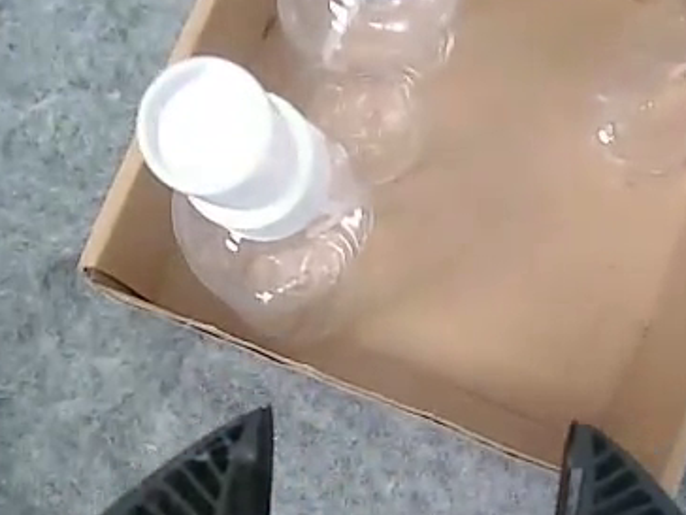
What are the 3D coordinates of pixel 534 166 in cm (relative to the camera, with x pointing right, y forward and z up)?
(6.5, 29.2, 3.1)

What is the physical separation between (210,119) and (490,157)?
0.561ft

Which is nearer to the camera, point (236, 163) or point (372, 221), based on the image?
point (236, 163)

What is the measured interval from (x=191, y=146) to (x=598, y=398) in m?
0.18

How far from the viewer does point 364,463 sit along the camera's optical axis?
25.8 centimetres

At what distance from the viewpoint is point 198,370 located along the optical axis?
268 millimetres

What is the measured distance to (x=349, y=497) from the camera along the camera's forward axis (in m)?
0.26

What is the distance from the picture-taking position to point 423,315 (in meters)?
0.28

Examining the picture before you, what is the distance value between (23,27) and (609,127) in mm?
199

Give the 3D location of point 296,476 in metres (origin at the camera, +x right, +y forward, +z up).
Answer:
(-0.014, 0.261, -0.068)

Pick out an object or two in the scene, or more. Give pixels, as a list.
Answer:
- cardboard box (315,357)

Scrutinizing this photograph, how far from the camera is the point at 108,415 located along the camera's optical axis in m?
0.27

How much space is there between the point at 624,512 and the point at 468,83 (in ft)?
0.69

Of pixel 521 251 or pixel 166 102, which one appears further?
pixel 521 251

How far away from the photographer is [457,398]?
268 mm

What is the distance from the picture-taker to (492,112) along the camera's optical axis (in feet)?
0.97

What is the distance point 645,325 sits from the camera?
0.914 ft
